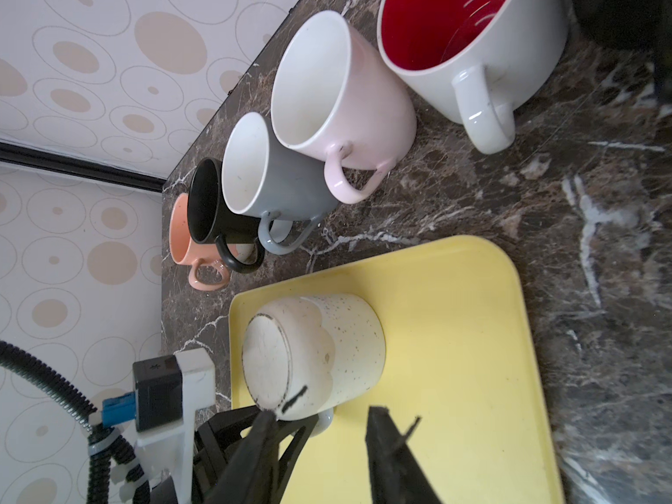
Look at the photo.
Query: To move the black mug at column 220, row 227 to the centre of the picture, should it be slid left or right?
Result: right
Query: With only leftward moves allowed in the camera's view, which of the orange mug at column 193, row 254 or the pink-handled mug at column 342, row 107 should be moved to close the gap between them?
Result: the pink-handled mug
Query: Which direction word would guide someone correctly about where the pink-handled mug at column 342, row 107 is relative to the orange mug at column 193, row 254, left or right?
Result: right
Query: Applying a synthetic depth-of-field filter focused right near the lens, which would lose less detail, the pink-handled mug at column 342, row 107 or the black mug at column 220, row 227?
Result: the pink-handled mug
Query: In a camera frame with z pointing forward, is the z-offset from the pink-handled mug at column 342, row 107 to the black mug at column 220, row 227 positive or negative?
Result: positive
